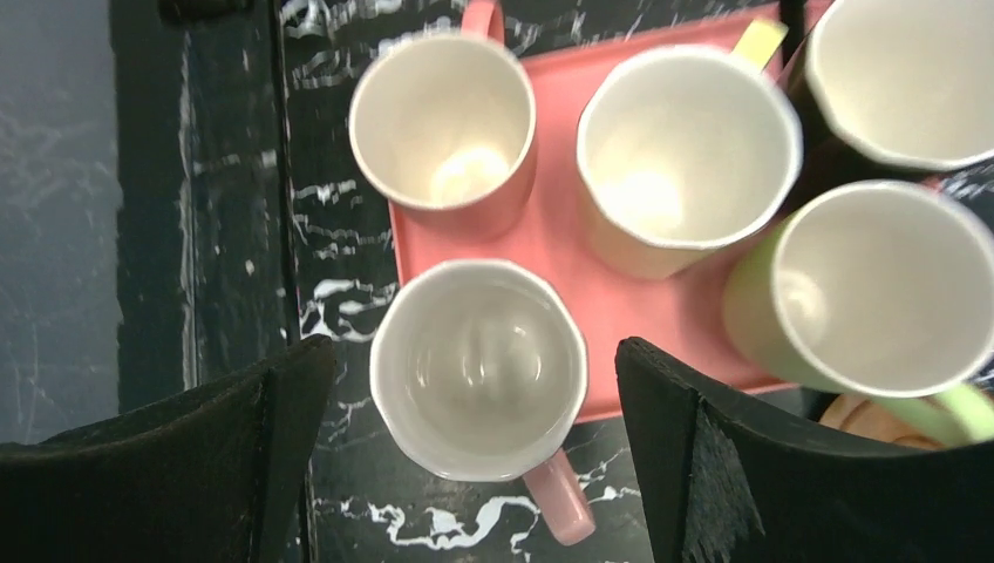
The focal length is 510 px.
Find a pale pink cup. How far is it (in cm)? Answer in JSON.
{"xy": [443, 100], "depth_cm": 25.3}
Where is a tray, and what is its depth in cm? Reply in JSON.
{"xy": [623, 307], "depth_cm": 29.9}
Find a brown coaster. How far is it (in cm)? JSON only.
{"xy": [853, 415], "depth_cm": 26.8}
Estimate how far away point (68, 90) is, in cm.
36.9
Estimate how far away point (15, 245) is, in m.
0.35
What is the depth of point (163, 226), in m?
0.34
